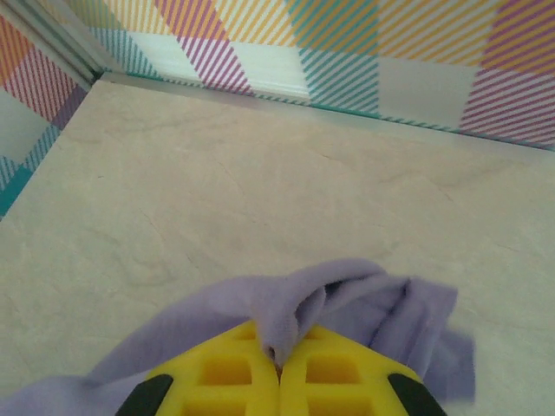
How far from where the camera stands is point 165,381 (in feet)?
0.202

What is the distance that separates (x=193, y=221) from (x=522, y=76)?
0.352 m

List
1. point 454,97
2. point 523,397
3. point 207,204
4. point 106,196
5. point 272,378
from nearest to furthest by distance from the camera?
1. point 272,378
2. point 523,397
3. point 454,97
4. point 207,204
5. point 106,196

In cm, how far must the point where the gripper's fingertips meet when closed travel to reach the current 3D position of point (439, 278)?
26.4

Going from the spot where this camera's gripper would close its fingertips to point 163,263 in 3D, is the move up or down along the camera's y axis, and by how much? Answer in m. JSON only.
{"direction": "down", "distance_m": 0.029}

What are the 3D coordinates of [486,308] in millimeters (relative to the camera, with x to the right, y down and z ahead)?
(183, 86, 289)

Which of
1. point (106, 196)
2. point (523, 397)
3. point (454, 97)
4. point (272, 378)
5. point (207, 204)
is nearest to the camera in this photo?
point (272, 378)

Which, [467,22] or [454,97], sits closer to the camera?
[467,22]

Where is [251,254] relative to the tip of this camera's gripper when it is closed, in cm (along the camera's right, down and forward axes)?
(-2.5, 1.4, 27.7)

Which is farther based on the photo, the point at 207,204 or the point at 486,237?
the point at 207,204

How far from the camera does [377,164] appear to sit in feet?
1.214

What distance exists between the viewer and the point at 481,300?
0.961 ft

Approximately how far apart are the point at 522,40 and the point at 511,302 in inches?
8.27

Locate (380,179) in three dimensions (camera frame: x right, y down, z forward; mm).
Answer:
(113, -31, 362)

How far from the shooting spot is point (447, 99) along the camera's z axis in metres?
0.339

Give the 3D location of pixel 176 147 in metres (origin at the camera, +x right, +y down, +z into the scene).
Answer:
(-0.131, -0.083, 0.461)

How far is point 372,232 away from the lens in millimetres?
342

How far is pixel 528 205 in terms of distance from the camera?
311 mm

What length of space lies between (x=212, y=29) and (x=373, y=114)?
214mm

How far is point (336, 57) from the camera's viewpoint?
352mm

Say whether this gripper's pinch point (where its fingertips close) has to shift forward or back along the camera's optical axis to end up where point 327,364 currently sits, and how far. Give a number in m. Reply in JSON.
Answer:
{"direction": "back", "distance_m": 0.022}

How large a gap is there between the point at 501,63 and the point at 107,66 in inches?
22.89

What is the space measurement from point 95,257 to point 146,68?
305 mm

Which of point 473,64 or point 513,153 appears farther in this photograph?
point 513,153

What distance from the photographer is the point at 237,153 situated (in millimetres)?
428

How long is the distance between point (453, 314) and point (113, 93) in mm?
561

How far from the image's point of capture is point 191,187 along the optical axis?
0.428 metres
